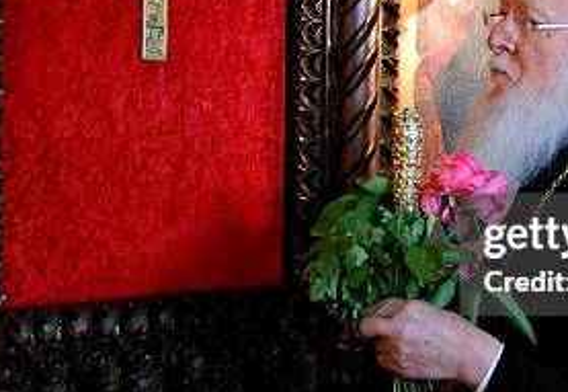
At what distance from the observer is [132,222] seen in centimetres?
315

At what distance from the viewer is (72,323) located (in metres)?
3.06

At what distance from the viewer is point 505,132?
281cm

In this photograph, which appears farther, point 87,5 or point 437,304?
point 87,5

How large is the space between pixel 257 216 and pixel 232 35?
0.46 m

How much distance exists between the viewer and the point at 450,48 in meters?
3.65

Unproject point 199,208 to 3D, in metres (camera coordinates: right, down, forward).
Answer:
(-0.20, 0.03, 3.26)

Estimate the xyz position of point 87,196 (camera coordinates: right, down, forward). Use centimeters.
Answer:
(-45, 0, 307)

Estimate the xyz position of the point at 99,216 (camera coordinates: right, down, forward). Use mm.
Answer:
(-425, 46, 3094)

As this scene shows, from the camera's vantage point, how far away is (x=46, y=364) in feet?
9.91

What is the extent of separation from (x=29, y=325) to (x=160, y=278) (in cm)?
36

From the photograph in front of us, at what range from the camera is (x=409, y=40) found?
355cm

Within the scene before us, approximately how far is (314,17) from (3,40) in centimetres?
85

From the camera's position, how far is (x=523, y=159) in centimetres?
284

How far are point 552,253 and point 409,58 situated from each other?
1.04m

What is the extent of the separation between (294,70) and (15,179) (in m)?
0.80

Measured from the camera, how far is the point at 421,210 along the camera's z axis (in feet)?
8.14

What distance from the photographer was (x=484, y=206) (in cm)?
246

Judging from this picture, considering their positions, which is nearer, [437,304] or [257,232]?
[437,304]

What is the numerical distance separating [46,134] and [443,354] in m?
1.10

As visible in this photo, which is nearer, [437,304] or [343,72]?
[437,304]
